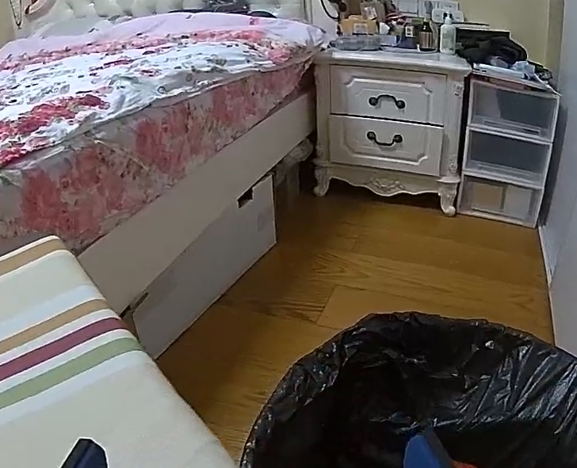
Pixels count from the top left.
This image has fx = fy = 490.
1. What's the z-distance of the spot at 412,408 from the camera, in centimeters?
32.3 cm
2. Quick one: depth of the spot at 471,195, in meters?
1.719 m
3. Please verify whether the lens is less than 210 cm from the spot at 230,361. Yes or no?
Yes
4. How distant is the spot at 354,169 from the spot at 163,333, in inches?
38.8 in
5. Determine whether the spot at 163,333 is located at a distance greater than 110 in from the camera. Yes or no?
No
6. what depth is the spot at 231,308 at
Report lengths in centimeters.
129.3 cm
